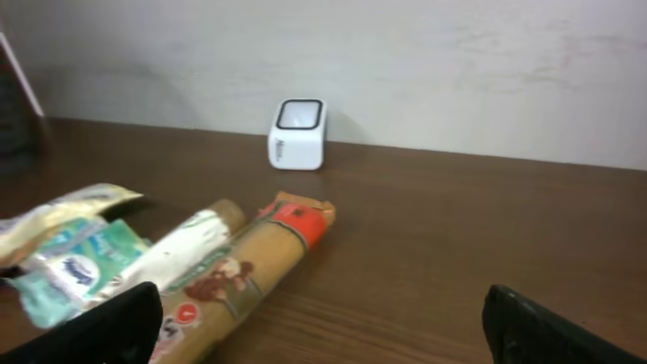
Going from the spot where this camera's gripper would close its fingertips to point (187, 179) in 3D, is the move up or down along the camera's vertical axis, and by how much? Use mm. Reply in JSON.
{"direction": "up", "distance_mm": 37}

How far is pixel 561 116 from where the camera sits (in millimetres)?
548

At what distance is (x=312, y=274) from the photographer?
1.158ft

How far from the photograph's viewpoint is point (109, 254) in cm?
31.4

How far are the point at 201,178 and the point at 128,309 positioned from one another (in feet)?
1.666

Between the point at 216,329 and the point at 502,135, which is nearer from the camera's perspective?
the point at 216,329

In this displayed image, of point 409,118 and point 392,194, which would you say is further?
point 409,118

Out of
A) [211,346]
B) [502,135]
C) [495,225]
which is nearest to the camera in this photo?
[211,346]

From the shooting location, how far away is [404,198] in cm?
48.3

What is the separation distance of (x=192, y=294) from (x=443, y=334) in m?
0.219

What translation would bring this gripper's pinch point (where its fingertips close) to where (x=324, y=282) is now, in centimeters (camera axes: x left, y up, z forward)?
(-0.4, -7.1, 24.7)

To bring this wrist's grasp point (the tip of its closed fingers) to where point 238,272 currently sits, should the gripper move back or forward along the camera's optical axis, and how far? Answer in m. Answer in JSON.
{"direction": "forward", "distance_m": 0.208}

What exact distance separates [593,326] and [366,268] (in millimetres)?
207

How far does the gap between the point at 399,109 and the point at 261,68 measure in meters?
0.293

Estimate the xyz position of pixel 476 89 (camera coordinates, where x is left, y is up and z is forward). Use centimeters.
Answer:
(-27.2, 15.9, 56.8)

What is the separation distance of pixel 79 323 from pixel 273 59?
0.650m

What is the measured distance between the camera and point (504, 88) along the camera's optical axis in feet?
1.817

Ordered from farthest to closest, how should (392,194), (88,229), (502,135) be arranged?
(502,135) → (392,194) → (88,229)

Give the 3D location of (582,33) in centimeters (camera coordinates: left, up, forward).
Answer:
(-39.5, 22.1, 49.0)

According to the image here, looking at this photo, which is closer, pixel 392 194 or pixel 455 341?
pixel 455 341

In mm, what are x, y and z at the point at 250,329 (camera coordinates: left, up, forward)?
(63, -133, 293)

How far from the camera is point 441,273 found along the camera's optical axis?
34.8 cm

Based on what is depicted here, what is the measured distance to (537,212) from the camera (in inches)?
17.43

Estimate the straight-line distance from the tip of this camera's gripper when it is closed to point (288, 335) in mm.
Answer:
219

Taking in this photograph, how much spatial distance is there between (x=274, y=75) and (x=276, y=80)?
0.035 ft

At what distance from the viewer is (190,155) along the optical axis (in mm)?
653

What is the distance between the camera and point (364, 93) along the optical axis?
63.1 cm
